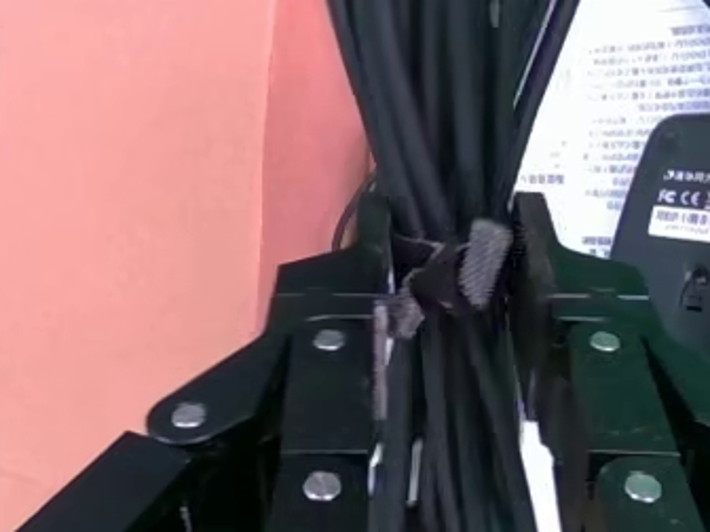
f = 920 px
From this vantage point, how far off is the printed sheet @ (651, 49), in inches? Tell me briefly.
In this image, the depth of the printed sheet @ (651, 49) is roughly 10.4 in.

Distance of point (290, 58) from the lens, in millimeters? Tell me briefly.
Relative to the camera, point (290, 58) sits at a depth of 301 mm.

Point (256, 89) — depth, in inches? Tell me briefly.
From the lens, point (256, 89) is about 11.9 in away.

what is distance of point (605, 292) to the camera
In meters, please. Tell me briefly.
The depth of point (605, 292) is 0.133 m.

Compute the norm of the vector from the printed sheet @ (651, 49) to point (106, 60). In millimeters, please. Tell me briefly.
Taking depth into account, the printed sheet @ (651, 49) and point (106, 60) are 204 mm apart.

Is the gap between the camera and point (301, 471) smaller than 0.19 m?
Yes.

